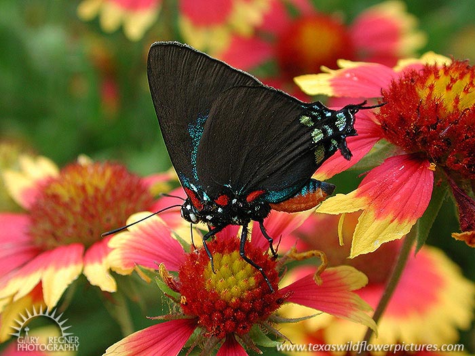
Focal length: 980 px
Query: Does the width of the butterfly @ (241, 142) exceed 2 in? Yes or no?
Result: No
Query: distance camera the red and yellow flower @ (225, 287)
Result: Around 5.2 in
